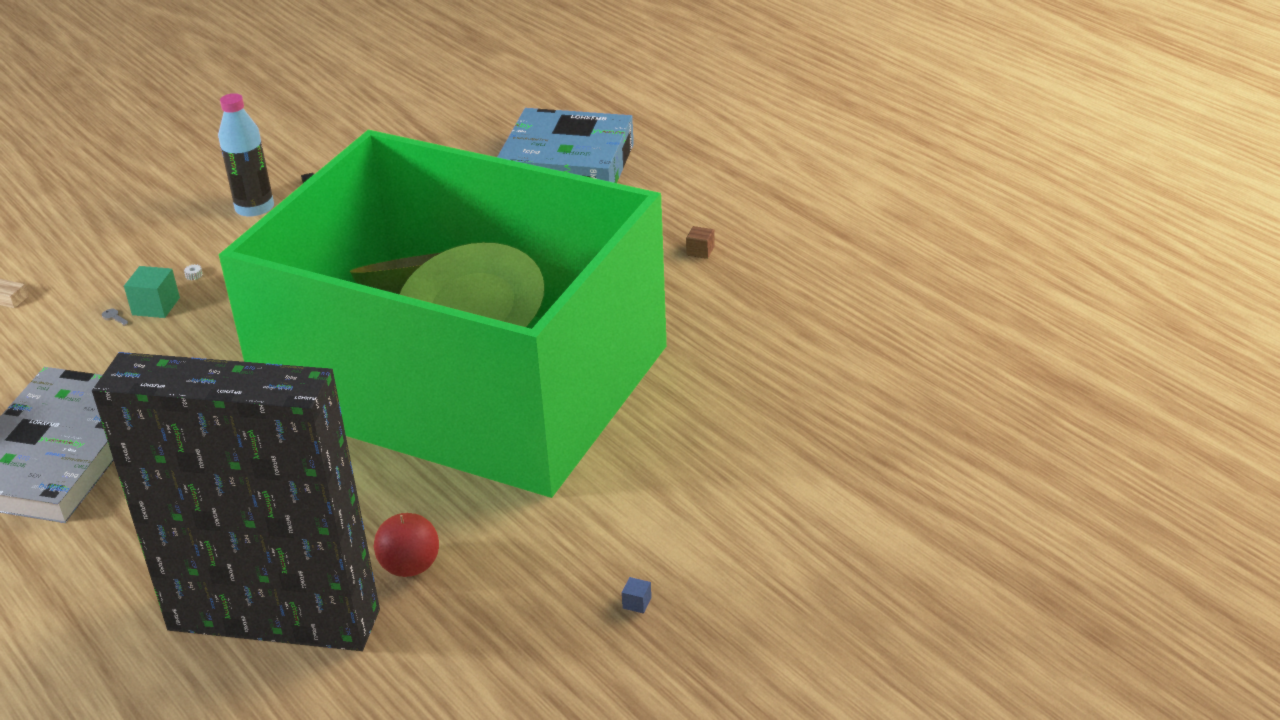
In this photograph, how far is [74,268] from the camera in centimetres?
216.2

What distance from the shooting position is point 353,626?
1.570 m

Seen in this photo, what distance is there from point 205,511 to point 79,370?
567 millimetres

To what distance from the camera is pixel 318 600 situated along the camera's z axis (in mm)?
1555

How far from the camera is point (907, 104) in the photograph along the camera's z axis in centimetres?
243.1

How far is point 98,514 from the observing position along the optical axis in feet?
5.801

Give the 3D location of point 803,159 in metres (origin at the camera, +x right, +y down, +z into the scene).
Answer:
(0.236, -0.289, 2.314)

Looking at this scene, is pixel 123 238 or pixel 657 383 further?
pixel 123 238

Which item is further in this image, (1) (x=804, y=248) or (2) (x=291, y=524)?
(1) (x=804, y=248)

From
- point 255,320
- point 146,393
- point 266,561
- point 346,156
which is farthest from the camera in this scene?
point 346,156

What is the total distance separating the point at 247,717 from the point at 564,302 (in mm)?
518

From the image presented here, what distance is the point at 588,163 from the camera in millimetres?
2231

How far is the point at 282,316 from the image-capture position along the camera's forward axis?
1.785 m

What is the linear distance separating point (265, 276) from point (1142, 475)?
0.983 metres

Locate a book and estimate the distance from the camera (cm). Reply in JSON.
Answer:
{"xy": [52, 446], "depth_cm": 181.9}

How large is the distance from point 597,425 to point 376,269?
0.371m

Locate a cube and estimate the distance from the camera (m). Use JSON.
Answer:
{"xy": [700, 242], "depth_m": 2.107}

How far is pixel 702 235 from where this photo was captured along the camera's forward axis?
211.1 centimetres

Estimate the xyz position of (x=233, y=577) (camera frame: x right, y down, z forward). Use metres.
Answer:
(-0.394, 0.211, 1.556)
